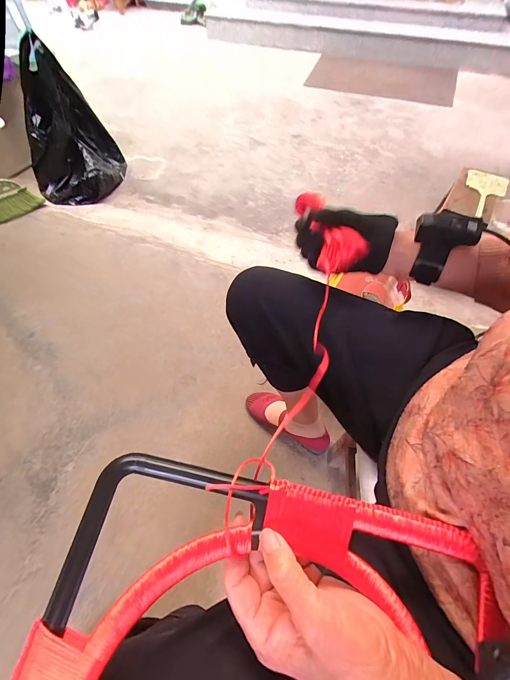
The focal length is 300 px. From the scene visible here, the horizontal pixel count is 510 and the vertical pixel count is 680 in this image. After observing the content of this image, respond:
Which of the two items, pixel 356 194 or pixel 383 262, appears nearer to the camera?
pixel 383 262

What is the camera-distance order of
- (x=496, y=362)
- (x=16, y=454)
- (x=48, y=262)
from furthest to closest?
(x=48, y=262), (x=16, y=454), (x=496, y=362)

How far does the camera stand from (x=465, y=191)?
95.5cm

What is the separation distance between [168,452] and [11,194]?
4.271 feet

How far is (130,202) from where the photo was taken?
143.5cm

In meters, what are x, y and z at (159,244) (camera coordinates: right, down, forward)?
(-0.402, -0.404, 1.255)

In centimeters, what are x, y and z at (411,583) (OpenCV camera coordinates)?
(14.0, 21.8, 26.6)

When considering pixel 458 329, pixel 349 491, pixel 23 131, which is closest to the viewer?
pixel 458 329

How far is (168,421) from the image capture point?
85.9cm

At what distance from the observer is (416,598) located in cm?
25.9

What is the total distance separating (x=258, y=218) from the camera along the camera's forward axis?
1.380m

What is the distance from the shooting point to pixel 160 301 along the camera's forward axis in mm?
1068

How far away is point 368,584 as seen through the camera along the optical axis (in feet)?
0.756

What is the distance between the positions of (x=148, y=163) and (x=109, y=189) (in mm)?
271

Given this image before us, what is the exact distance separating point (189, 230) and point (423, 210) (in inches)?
40.51

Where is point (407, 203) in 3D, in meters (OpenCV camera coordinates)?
(0.656, -0.586, 1.277)

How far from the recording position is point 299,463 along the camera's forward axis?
0.779 meters

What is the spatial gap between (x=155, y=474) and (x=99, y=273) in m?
1.082

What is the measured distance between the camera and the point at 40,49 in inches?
44.30

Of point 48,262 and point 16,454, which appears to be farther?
point 48,262

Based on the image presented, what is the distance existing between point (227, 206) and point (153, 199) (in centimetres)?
36.2

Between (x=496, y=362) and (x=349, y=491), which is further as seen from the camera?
(x=349, y=491)

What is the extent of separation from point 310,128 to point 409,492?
1.944 meters
